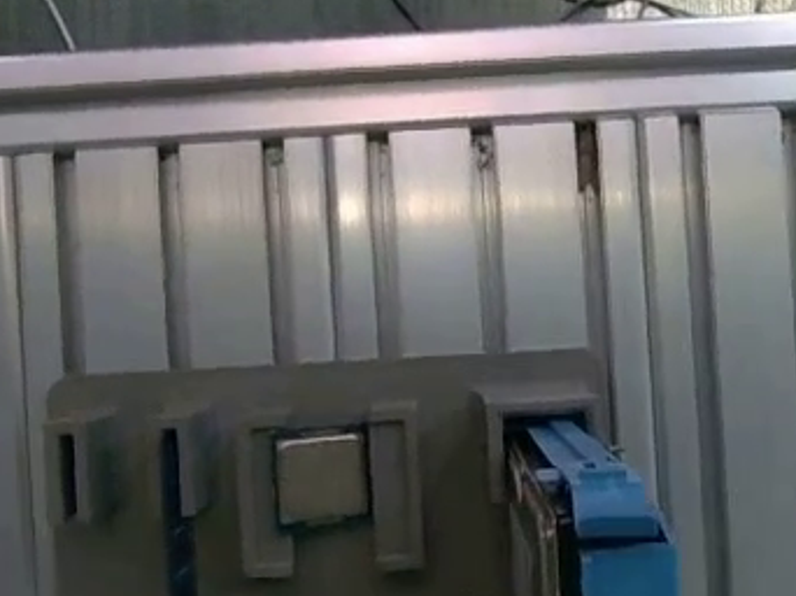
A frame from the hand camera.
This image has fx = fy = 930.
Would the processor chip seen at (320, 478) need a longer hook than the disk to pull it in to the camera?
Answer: yes
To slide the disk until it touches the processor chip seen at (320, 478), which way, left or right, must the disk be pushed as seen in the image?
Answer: left
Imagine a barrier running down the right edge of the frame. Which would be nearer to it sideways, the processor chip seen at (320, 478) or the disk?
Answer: the disk
